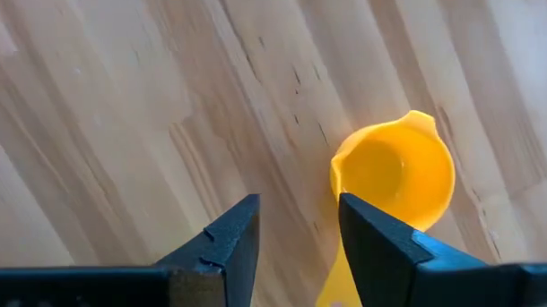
How far is the spot at pixel (381, 95) from me, looking through this camera? Report lengths in centimeters. Just the number.
Answer:
20.3
How far are the spot at pixel (290, 174) and the spot at pixel (304, 85) from each other? Report lengths in centimeters. Just the number.
Answer:
6.2
Camera distance of the spot at pixel (254, 112)? Report lengths in centimeters. Just the number.
Answer:
20.1
How far away from the viewer does the spot at pixel (290, 174) sit? Report lengths in centimeters. Just the number.
Answer:
20.8
I want to know how far the spot at pixel (373, 224) is from the camera. Report lengths in centimeters. Just the number.
Answer:
7.8
